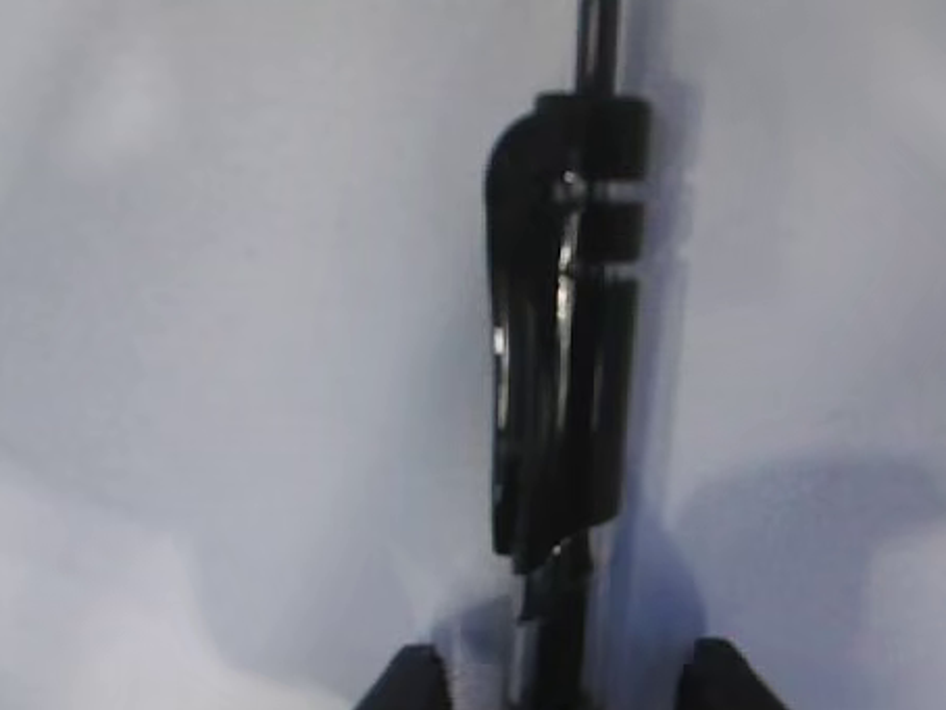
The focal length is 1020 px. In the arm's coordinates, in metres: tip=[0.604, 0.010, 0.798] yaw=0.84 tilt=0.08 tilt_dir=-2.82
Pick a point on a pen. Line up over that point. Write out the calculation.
Pen: at (557, 477)
Spot straight below the gripper: (555, 672)
Error right in the image ≈ 0.000 m
Error up in the image ≈ 0.027 m
Image right, in the arm's axes = (cos(yaw), sin(yaw)) = (cos(0.84), sin(0.84)) = (0.667, 0.745)
Image up, in the arm's axes = (-sin(yaw), cos(yaw)) = (-0.745, 0.667)
Move = error right × image right + error up × image up = 0.000 × (0.667, 0.745) + 0.027 × (-0.745, 0.667) = (-0.020, 0.018) m
Goal = tip + move = (0.604, 0.010) + (-0.020, 0.018) = (0.584, 0.028) m
Distance to move = √((-0.020)² + 0.018²) = 0.027 m
Lined up before the move (within 0.02 m)? 0.027 ≥ 0.02, so no
